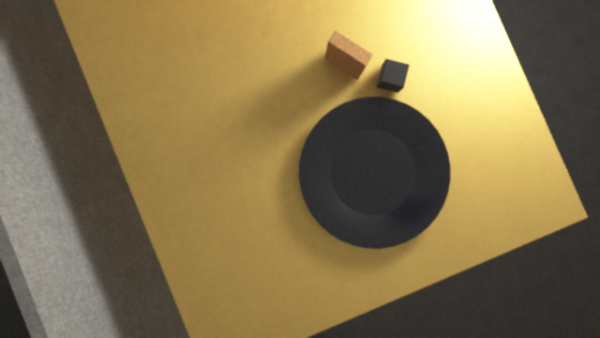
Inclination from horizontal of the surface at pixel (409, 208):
19 degrees
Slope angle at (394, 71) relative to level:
0 degrees
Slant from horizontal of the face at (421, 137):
16 degrees
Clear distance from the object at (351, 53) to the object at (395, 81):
2.4 cm
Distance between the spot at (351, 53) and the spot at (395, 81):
8.8 cm
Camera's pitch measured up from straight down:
2 degrees
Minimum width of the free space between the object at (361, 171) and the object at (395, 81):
1.6 cm
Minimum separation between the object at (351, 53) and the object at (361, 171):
3.1 cm
